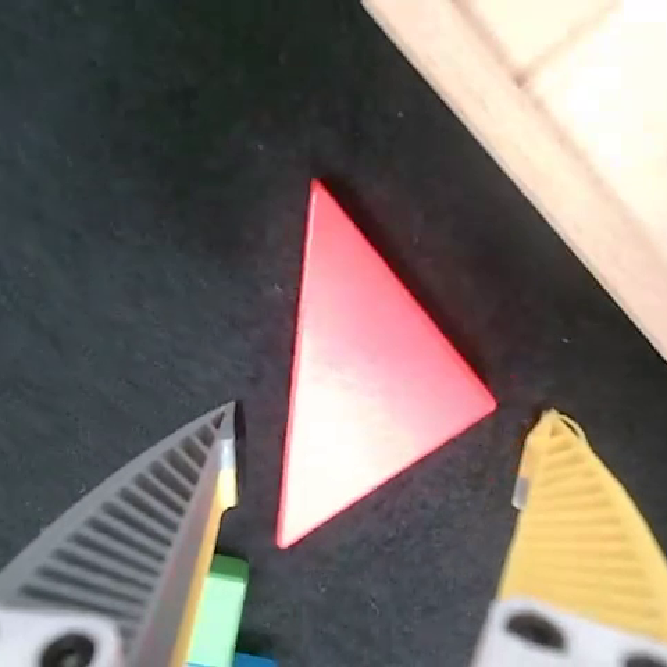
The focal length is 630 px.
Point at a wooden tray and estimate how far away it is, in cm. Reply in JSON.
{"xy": [598, 100], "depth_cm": 12.1}
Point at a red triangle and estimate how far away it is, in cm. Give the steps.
Position in the image: (385, 389)
Edges: (293, 363), (480, 381)
Apparent size = √((480 - 293)² + (381 - 363)²) = 188 px
Actual size ≈ 4.4 cm
Depth = focal length · actual size / apparent size = 630 · 4.4 / 188 = 14.7 cm
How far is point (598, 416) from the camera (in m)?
0.156
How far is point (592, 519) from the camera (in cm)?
9.5
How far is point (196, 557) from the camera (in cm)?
9.9
